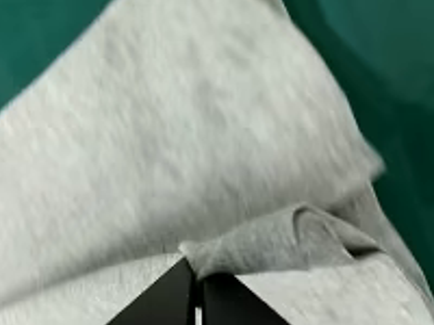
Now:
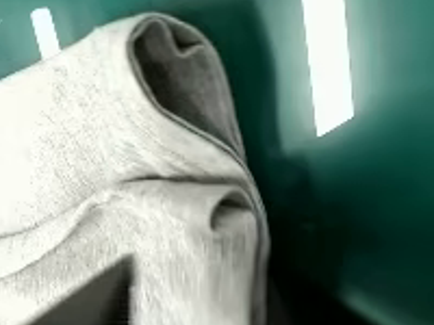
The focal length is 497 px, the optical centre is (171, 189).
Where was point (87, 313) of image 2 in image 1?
on the gripper
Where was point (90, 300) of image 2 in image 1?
on the gripper
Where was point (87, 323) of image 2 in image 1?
on the gripper
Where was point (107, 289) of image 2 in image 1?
on the gripper
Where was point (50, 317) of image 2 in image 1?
on the gripper
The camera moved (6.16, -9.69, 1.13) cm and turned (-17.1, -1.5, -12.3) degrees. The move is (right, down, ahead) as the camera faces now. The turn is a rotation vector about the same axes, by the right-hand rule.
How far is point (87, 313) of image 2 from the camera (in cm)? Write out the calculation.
Match in image 1: it moves with the camera, so can't triangulate
Estimated depth ≈ 12.1 cm
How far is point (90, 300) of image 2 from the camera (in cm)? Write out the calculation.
Match in image 1: it moves with the camera, so can't triangulate
Estimated depth ≈ 12.9 cm
